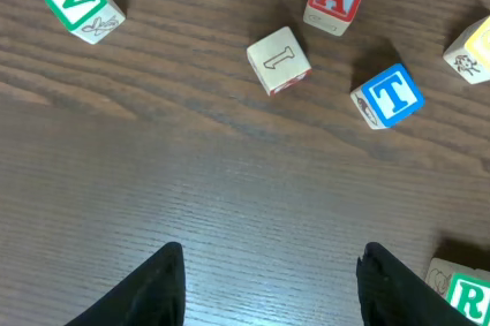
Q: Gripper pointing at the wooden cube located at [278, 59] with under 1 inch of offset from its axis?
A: Yes.
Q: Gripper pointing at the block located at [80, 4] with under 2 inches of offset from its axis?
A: No.
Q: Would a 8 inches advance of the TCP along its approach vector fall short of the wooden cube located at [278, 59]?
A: No.
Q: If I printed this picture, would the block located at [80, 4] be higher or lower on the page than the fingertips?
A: The block located at [80, 4] is higher in the picture.
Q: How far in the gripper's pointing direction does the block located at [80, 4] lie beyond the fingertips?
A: The approach-axis offset between the TCP and the block located at [80, 4] is 6.6 inches.
